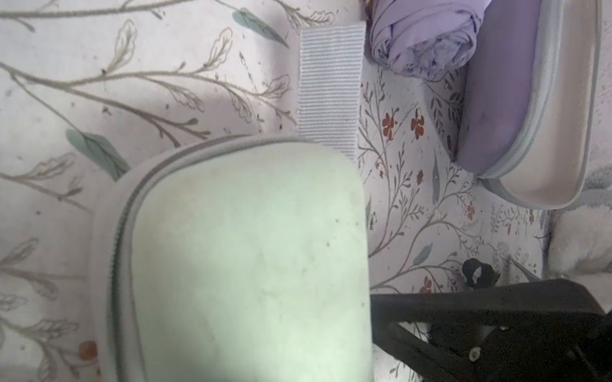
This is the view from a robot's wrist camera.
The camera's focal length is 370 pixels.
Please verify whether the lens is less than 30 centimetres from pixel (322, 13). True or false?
true
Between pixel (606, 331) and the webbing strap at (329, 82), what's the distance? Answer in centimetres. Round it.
13 centimetres
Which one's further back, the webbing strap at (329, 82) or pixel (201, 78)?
the webbing strap at (329, 82)
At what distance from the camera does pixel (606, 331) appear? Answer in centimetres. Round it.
16 centimetres
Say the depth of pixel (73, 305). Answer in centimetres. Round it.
8 centimetres
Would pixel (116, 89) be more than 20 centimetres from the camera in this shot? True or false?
false
